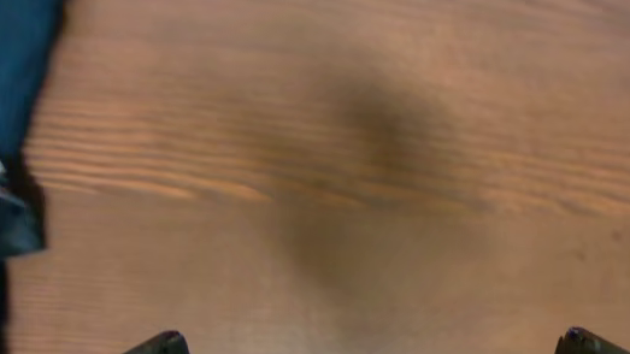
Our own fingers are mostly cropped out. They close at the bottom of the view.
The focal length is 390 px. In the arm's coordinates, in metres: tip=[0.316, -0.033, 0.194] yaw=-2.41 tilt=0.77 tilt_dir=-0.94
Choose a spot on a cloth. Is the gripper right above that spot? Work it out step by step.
Cloth: pixel (22, 15)
Going straight down, the gripper lands at: (343, 342)
Error right in the picture ≈ -0.280 m
Error up in the picture ≈ 0.260 m
Picture right, in the arm's axes = (cos(yaw), sin(yaw)) = (cos(-2.41), sin(-2.41)) = (-0.744, -0.668)
Picture up, in the arm's axes = (-sin(yaw), cos(yaw)) = (0.668, -0.744)
Move = error right × picture right + error up × picture up = -0.280 × (-0.744, -0.668) + 0.260 × (0.668, -0.744) = (0.382, -0.006) m
Target = tip + move = (0.316, -0.033) + (0.382, -0.006) = (0.698, -0.039) m
Length of the move = √(0.382² + (-0.006)²) = 0.382 m
Lined up (within 0.02 m)? 0.382 ≥ 0.02, so no
